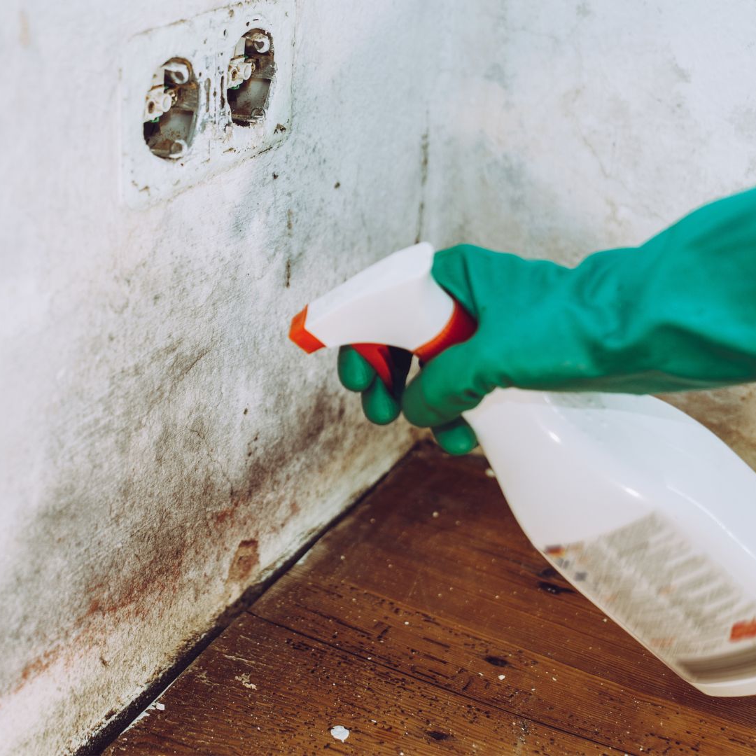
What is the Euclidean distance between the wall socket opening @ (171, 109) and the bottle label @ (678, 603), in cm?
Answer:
32.4
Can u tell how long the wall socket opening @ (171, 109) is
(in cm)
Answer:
4.5
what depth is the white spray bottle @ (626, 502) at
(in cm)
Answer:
68.1
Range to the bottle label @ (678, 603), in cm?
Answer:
70.2
